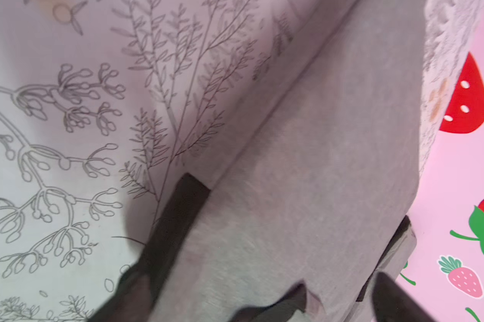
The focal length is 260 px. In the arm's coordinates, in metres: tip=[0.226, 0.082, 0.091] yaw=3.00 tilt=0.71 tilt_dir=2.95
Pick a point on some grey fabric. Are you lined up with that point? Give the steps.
Grey fabric: pixel (312, 197)
Where the gripper would land if lowered vertically: (169, 171)
Offset right in the image ≈ 0.080 m
Offset up in the image ≈ -0.035 m
Image right, in the arm's axes = (cos(yaw), sin(yaw)) = (cos(3.00), sin(3.00)) = (-0.990, 0.141)
Image up, in the arm's axes = (-sin(yaw), cos(yaw)) = (-0.141, -0.990)
Move = offset right * image right + offset up * image up = 0.080 * (-0.990, 0.141) + (-0.035) * (-0.141, -0.990) = (-0.074, 0.046) m
New position = tip + move = (0.226, 0.082) + (-0.074, 0.046) = (0.152, 0.128) m
Length of the move = sqrt((-0.074)^2 + 0.046^2) = 0.087 m
Lined up (within 0.02 m)? 0.087 >= 0.02, so no
